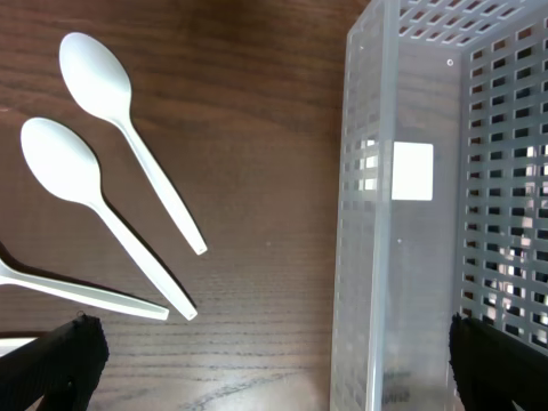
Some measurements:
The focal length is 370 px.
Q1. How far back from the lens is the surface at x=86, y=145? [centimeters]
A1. 24.4

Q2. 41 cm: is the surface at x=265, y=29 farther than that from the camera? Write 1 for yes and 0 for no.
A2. 0

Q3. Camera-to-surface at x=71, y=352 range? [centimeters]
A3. 8.2

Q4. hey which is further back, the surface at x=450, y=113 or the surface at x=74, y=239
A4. surface at x=450, y=113

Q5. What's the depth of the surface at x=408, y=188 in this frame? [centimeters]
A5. 29.6

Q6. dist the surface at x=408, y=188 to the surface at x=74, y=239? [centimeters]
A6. 24.7

